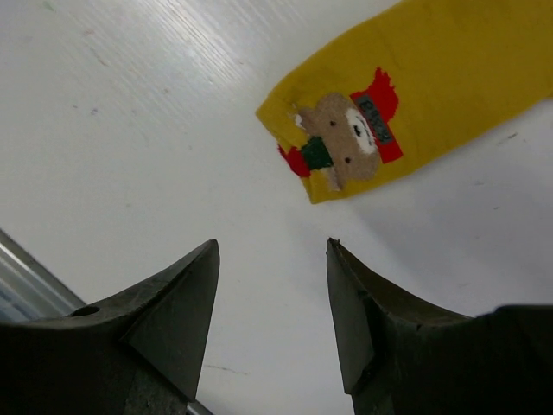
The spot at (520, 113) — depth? Around 0.17 metres.
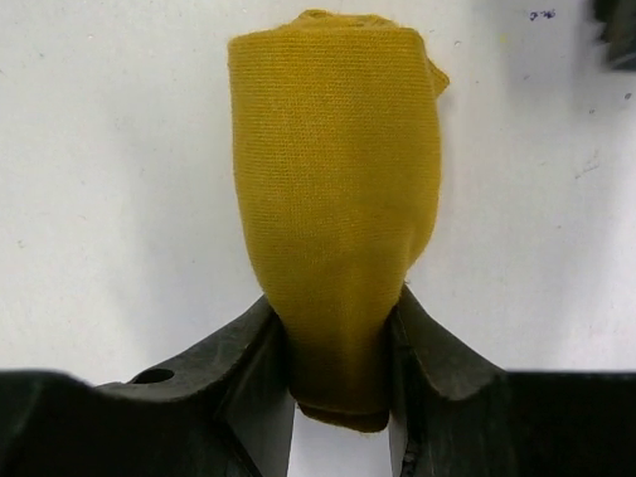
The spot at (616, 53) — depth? Around 0.08 metres.
